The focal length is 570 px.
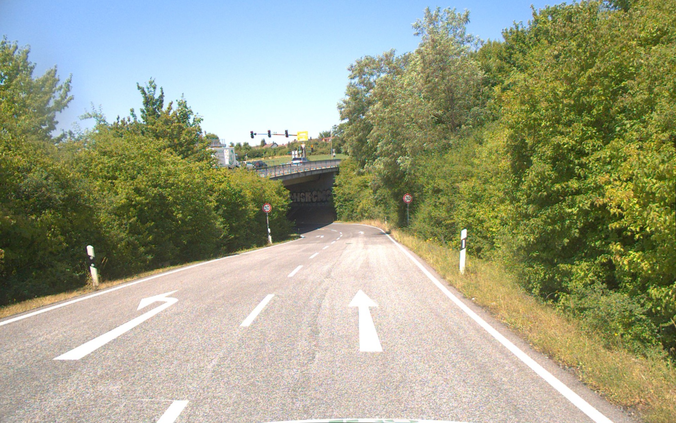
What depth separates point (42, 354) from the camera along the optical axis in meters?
6.17

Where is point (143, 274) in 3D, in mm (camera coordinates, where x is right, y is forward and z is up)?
(-5325, 15100, -1687)

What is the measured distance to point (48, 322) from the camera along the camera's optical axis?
7902 mm

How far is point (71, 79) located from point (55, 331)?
13358mm

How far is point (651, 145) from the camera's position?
6.29 meters

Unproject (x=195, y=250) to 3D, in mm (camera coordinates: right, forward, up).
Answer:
(-5960, 22822, -1623)

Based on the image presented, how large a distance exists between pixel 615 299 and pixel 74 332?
691 cm

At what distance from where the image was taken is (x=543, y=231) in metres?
9.22

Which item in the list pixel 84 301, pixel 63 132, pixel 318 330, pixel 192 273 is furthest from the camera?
pixel 63 132

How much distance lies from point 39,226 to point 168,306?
4891 millimetres

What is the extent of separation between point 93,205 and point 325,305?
23.5 ft

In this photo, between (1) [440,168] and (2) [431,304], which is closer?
(2) [431,304]

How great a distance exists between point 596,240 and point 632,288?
982 millimetres

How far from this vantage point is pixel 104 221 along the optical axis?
15.1 metres

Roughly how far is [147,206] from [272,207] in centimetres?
1935

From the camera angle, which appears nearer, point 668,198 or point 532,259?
point 668,198

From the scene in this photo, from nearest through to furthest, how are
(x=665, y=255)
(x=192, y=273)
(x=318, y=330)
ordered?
(x=665, y=255) → (x=318, y=330) → (x=192, y=273)

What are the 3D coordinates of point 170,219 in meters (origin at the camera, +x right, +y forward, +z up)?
(-6.21, 20.34, -0.40)

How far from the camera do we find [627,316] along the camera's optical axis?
733 cm

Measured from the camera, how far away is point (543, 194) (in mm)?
8704

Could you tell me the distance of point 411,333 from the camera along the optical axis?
23.7ft

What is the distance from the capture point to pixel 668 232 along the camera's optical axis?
5.89 metres

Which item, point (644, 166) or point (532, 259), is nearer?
point (644, 166)
